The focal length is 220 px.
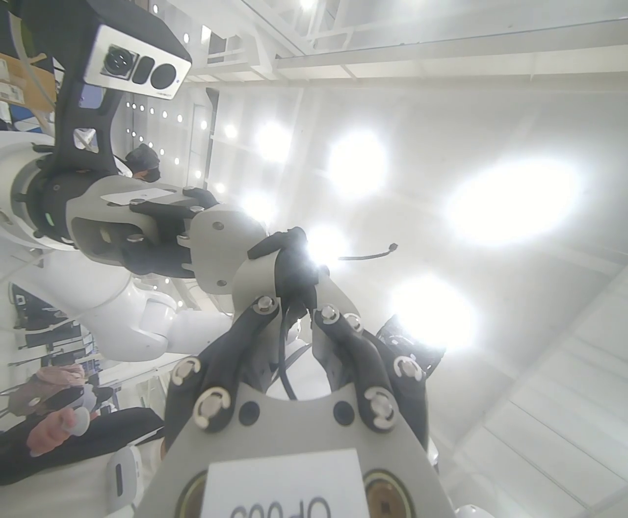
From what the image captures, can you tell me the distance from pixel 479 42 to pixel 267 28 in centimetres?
383.5

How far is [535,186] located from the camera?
294.3 centimetres

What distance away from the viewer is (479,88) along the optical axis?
10.302 ft

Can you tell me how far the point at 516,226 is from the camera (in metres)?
3.17

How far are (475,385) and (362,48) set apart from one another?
6329mm

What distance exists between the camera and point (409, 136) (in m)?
3.72

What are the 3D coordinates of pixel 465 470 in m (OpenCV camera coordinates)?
(3.039, 3.956, 4.059)

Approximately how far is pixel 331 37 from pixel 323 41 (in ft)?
0.63

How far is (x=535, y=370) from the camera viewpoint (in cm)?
357.0

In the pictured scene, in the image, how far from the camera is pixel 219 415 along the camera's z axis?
61mm

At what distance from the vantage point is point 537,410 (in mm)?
3573

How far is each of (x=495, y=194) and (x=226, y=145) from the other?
597.2 cm

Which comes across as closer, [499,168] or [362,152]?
[499,168]

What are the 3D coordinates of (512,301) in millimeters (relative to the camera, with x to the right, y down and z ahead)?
(3382, 716, 3519)

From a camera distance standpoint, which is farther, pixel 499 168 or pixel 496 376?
pixel 496 376

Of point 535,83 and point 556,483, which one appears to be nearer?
point 535,83

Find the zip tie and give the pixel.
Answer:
[374, 256]

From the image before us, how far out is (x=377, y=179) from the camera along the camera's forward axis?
4.05 m
